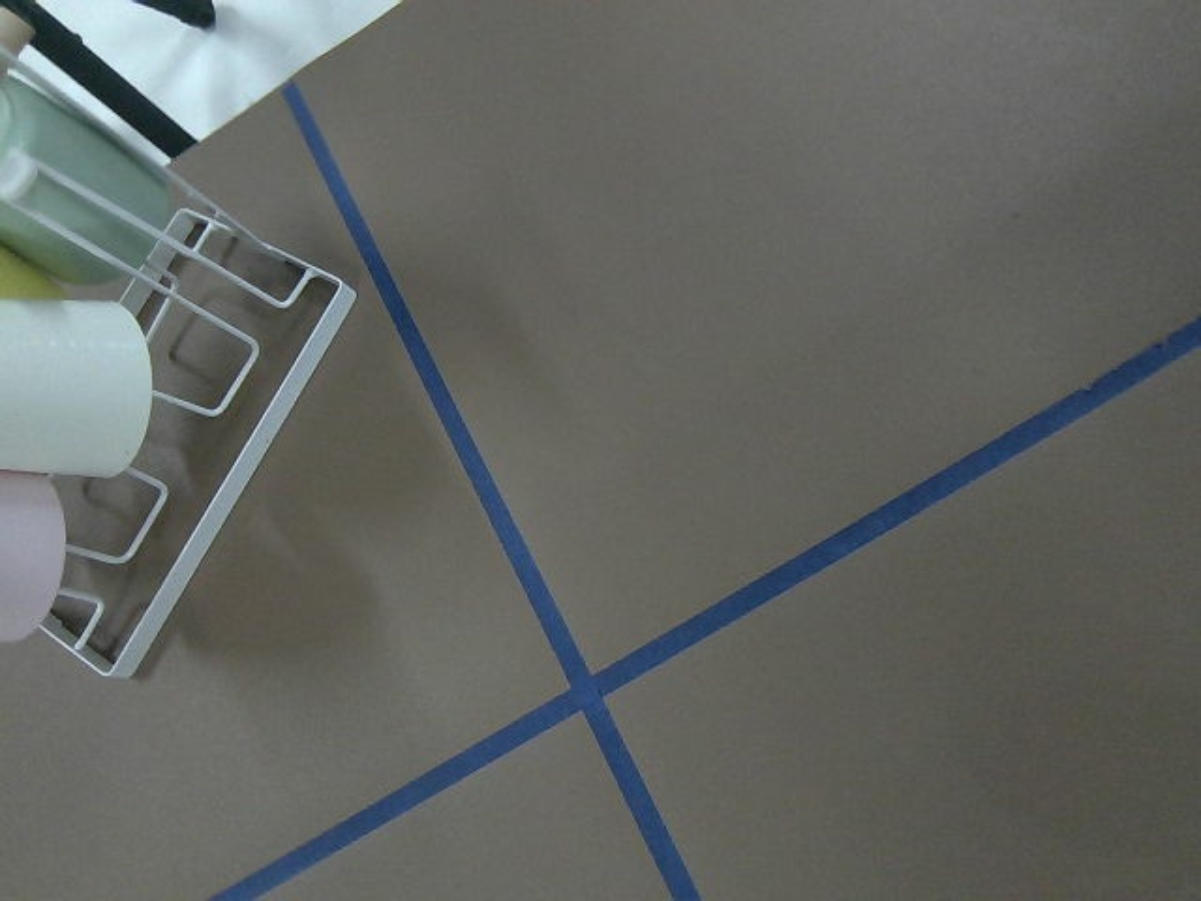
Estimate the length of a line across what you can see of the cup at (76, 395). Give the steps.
True size ≈ 7.0 cm
Edge pixels: (76, 301), (76, 473)
Size in the image = 473 − 301 = 172 px
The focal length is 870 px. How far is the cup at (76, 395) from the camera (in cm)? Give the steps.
Depth = focal length × true size ÷ size in the image = 870 × 7.0 ÷ 172 = 35.4 cm
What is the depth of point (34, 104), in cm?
33.7
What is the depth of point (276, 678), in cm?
41.0
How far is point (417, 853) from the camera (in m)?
0.370
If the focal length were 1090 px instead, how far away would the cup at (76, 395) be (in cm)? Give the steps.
Depth = focal length × true size ÷ size in the image = 1090 × 7.0 ÷ 172 = 44.4 cm
